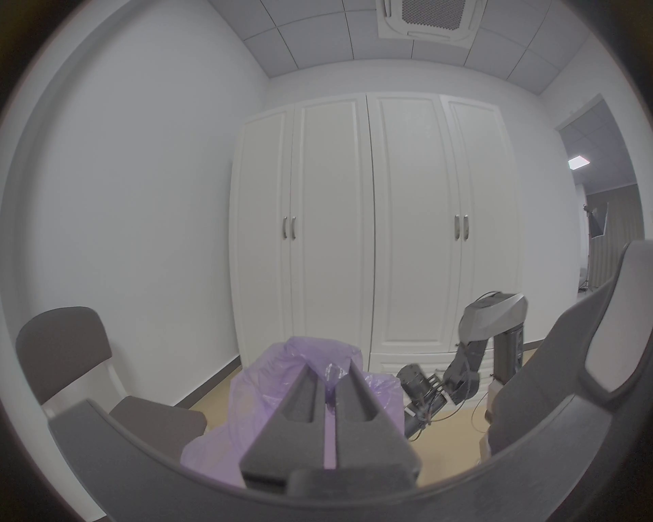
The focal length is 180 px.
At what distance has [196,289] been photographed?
0.91 meters

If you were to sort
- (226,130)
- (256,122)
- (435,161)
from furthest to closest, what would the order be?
(226,130)
(256,122)
(435,161)

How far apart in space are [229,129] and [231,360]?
1.77 m

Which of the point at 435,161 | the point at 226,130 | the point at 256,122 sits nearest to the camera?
the point at 435,161

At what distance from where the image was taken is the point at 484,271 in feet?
2.11

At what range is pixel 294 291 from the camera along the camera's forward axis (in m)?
0.85

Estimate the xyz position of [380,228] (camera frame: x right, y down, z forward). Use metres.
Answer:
(0.238, -0.147, 0.744)

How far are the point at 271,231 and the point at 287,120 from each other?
633 millimetres

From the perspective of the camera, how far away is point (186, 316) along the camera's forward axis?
82.6 cm

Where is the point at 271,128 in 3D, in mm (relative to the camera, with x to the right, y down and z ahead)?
(-308, -754, 821)

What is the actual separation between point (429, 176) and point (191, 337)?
5.032 ft

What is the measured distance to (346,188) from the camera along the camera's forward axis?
764 millimetres

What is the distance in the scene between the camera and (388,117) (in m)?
0.69

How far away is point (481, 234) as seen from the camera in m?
0.64

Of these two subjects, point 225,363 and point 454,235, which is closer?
point 454,235

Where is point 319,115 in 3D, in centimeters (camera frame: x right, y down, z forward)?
(-3.6, -77.2, 76.0)

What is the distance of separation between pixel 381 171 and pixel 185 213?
1.06 m

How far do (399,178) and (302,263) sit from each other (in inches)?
23.33

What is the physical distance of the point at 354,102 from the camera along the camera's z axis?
714mm

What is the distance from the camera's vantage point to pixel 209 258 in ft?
3.34

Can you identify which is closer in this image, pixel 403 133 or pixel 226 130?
pixel 403 133

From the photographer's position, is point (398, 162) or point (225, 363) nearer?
point (398, 162)

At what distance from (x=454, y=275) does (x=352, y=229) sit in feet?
1.68
